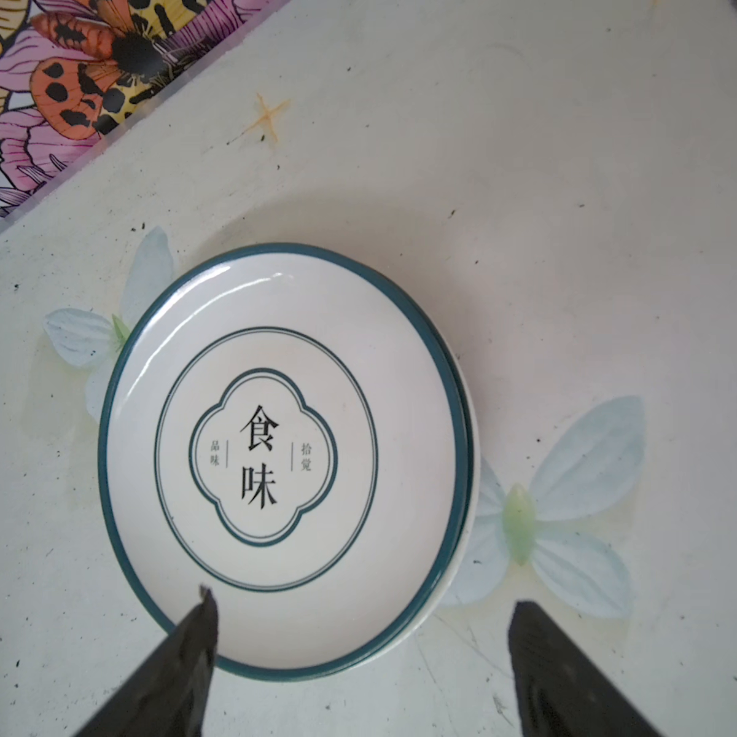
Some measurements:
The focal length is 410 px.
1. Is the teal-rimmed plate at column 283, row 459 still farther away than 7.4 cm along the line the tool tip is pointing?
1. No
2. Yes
2. Yes
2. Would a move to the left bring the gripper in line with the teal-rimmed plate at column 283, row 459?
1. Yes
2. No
1. Yes
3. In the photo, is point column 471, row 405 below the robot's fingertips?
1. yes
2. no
2. no
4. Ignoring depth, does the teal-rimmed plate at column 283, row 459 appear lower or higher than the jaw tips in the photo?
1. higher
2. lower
1. higher
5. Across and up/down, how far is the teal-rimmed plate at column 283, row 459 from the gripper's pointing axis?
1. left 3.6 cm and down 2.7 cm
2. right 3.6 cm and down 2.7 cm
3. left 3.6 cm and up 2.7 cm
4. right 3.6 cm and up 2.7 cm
1. left 3.6 cm and down 2.7 cm
